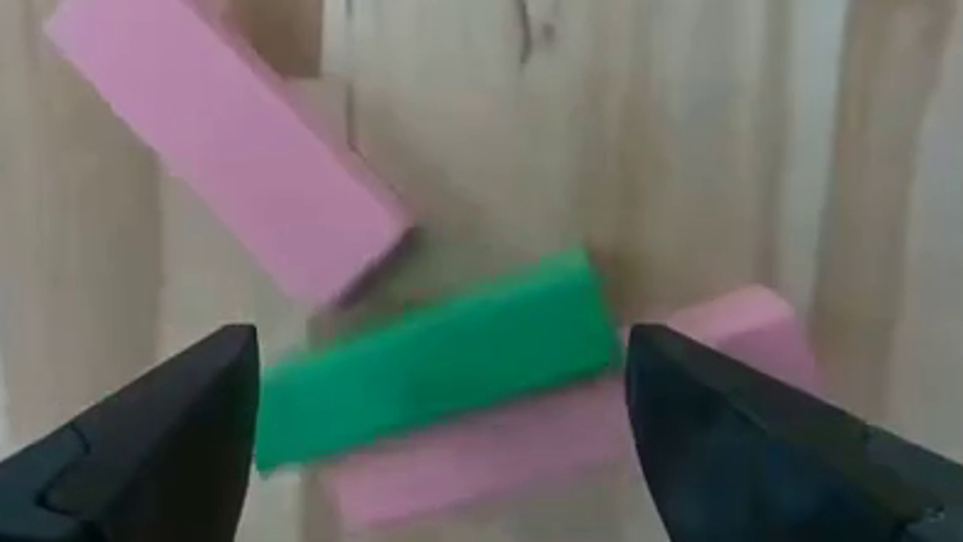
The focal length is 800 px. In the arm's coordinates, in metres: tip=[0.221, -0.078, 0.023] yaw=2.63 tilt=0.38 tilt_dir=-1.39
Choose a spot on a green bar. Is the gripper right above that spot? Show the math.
Green bar: at (436, 357)
Where the gripper would land: (458, 355)
Gap right in the picture ≈ -0.003 m
Gap up in the picture ≈ -0.001 m
Picture right, in the arm's axes = (cos(yaw), sin(yaw)) = (cos(2.63), sin(2.63)) = (-0.872, 0.490)
Picture up, in the arm's axes = (-sin(yaw), cos(yaw)) = (-0.490, -0.872)
Move = gap right × picture right + gap up × picture up = -0.003 × (-0.872, 0.490) + (-0.001) × (-0.490, -0.872) = (0.003, -0.001) m
New position = tip + move = (0.221, -0.078) + (0.003, -0.001) = (0.224, -0.079) m
Distance to move = √(0.003² + (-0.001)²) = 0.003 m
Lined up (within 0.02 m)? 0.003 < 0.02, so yes
